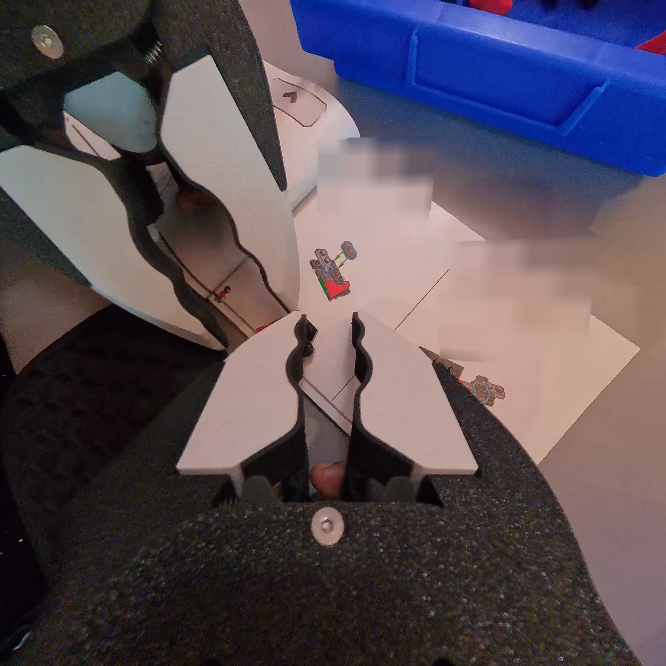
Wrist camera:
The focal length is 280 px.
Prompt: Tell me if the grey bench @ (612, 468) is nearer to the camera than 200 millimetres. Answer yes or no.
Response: Yes.

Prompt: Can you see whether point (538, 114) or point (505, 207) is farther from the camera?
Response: point (505, 207)

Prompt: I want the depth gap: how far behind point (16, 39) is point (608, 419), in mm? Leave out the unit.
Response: 66

